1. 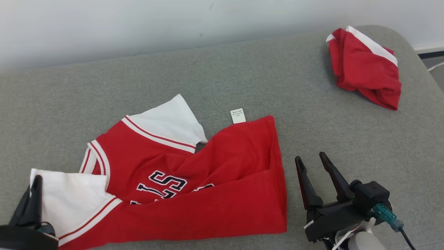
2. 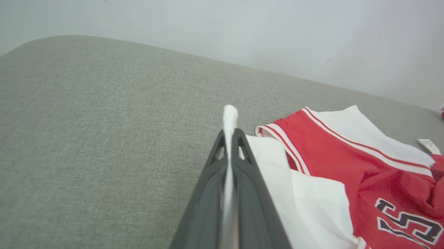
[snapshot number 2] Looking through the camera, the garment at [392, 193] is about 0.185 meters away.
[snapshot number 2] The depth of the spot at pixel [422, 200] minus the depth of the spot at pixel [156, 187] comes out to 0.024 meters.
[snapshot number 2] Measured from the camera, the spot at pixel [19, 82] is 0.193 meters away.
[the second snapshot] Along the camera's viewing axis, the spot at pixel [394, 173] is 0.184 meters out.
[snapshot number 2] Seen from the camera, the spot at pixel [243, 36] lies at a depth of 0.447 meters.
